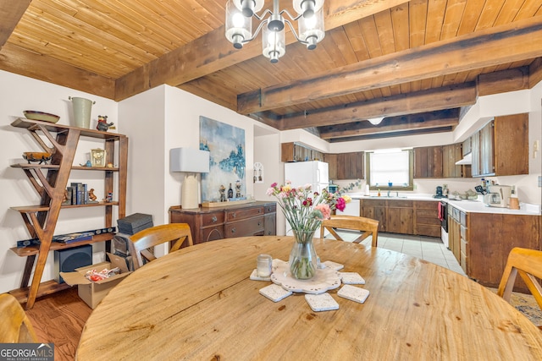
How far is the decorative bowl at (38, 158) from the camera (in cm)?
227.1
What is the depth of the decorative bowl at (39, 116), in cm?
226.4
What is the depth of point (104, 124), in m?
2.773
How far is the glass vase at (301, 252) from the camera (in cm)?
105.2
